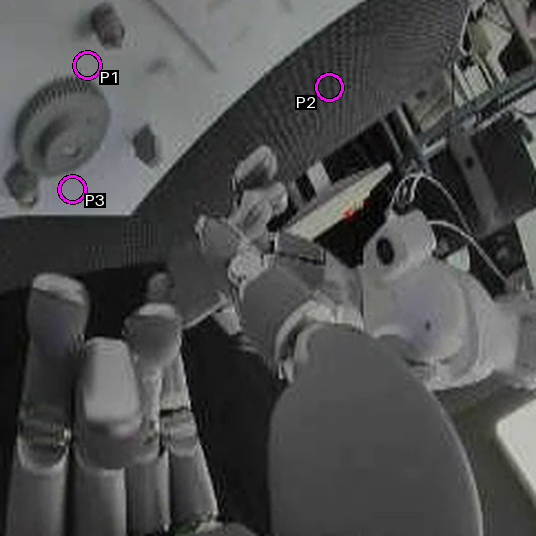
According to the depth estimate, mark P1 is fourteen centimetres from the camera.
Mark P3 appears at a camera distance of twenty-two centimetres.
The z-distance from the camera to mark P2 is thirty-eight centimetres.
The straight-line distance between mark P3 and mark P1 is eleven centimetres.
